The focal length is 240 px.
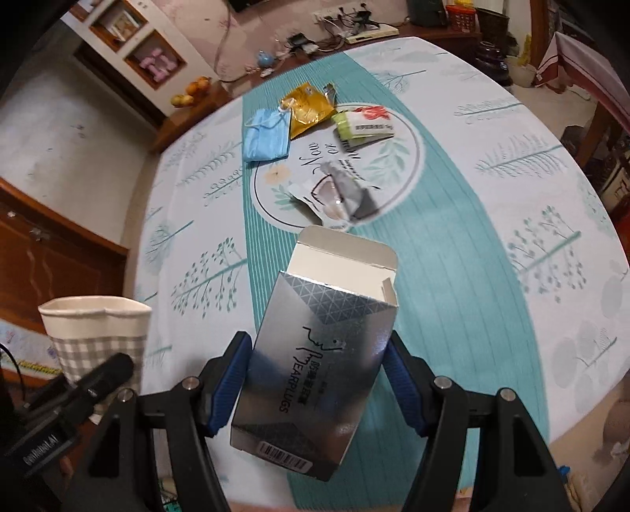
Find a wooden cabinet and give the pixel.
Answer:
[47, 253]

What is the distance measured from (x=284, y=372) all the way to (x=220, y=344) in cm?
14.1

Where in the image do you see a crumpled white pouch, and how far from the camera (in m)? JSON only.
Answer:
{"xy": [339, 193], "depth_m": 0.218}

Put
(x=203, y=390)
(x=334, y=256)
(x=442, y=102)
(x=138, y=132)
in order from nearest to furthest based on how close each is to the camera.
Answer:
(x=203, y=390)
(x=334, y=256)
(x=442, y=102)
(x=138, y=132)

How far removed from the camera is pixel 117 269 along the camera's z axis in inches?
62.52

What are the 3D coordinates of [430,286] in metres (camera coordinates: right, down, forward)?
(0.085, 0.012, 0.164)

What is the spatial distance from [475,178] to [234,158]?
0.302 metres

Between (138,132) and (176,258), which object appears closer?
(176,258)

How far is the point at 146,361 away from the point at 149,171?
2.684 metres

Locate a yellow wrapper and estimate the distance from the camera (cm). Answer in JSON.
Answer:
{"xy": [307, 108], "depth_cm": 25.4}

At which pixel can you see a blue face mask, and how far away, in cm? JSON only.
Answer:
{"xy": [266, 136], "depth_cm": 26.0}

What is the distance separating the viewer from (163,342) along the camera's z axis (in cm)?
24.6

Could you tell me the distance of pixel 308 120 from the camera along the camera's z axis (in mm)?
255

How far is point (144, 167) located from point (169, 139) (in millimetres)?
1529

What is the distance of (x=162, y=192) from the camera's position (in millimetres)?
361

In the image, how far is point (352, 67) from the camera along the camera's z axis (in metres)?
0.293

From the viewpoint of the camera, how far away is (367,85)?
262 millimetres

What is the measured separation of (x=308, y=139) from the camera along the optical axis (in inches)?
10.18

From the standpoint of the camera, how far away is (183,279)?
26.2 centimetres

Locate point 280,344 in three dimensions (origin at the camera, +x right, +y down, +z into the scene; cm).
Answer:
(-1.5, 3.3, 10.3)

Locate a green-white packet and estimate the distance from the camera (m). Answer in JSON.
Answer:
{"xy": [362, 123], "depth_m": 0.208}
